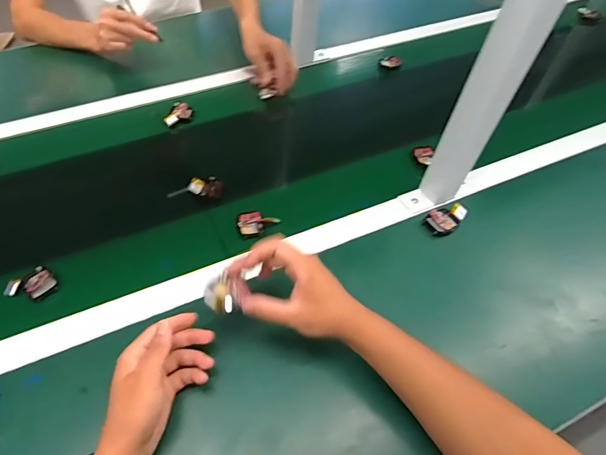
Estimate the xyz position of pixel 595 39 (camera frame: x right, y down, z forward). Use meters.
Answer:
(0.740, -0.483, 1.132)

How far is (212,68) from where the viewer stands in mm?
1038

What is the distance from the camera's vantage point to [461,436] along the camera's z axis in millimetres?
392

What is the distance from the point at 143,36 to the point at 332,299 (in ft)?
2.138

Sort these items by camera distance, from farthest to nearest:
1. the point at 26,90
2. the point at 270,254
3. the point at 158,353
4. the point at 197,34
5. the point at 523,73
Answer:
the point at 197,34 > the point at 26,90 > the point at 523,73 > the point at 270,254 > the point at 158,353

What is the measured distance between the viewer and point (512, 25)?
1.472 feet

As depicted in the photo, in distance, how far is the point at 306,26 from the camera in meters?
0.793

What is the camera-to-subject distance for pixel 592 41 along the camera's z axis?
113.9 cm

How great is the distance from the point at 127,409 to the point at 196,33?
922mm

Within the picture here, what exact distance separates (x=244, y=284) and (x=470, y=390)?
0.772ft

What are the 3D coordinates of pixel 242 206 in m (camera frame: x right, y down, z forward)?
(-0.139, -0.047, 0.885)

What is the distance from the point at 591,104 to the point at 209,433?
1.250m

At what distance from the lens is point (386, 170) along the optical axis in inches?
28.69

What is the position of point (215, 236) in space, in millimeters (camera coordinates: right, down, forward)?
(-127, 13, 564)

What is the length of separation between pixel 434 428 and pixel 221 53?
3.162ft

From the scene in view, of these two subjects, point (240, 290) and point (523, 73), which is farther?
point (523, 73)

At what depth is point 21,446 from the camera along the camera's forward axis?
1.217 ft

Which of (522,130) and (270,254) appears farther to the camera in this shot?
(522,130)

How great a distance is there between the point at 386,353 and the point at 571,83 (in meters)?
1.202

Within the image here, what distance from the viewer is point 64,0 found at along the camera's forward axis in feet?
2.909

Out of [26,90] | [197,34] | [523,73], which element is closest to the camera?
[523,73]

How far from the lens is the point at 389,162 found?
0.720 metres
